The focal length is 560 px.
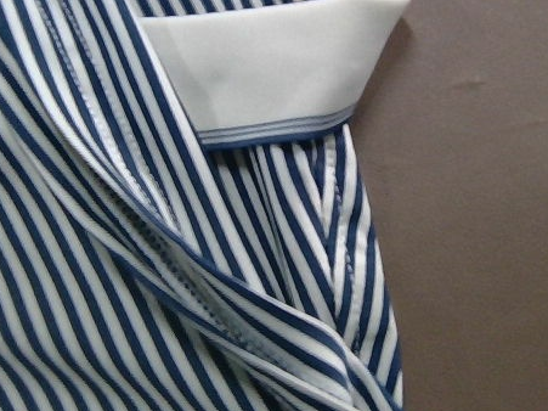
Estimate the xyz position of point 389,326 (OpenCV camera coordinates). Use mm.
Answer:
(33, 34, 159)

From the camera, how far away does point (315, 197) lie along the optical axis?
16.0 cm

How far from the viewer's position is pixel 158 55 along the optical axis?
0.173 metres

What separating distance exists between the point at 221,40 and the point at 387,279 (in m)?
0.085

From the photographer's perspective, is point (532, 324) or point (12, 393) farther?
point (12, 393)

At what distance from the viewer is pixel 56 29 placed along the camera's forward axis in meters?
0.174

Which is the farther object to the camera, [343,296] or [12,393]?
[12,393]

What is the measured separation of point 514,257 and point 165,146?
10.5 cm

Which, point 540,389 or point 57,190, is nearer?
point 540,389

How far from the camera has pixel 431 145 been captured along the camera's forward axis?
0.159 metres

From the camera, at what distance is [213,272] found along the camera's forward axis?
15.6 centimetres

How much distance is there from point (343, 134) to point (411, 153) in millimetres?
21

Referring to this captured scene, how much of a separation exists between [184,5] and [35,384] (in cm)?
12.5

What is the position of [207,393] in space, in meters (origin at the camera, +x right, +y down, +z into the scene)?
(-0.019, 0.053, 0.164)

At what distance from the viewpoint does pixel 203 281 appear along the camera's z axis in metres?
0.159

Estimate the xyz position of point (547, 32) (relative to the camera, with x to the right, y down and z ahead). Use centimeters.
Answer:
(7.8, -4.9, 15.3)

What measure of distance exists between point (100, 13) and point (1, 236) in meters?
0.076

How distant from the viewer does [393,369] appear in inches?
6.21

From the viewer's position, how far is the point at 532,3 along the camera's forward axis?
0.154m

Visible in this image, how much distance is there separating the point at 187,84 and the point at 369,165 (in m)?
0.060

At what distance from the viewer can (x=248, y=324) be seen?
15.6 centimetres
